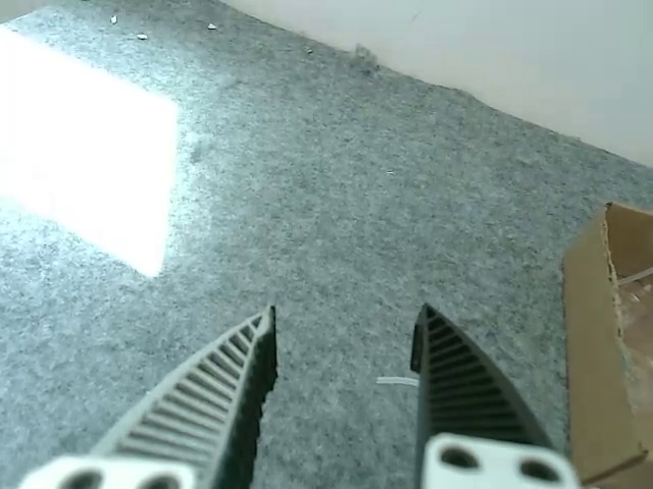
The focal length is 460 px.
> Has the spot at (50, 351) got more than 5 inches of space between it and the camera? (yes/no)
Yes
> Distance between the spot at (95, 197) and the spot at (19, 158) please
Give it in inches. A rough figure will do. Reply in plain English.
~3 inches
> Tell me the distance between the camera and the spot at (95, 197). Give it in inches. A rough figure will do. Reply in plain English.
The camera is 14 inches from the spot at (95, 197).
